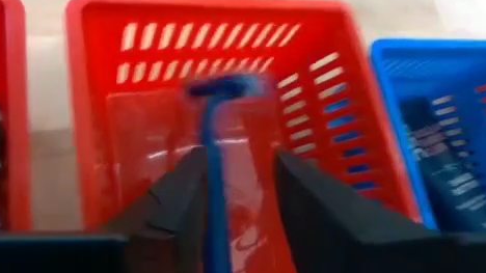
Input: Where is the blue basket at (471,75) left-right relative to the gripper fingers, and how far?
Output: 5.9 inches to the right
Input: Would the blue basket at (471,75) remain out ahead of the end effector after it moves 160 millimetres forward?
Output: no
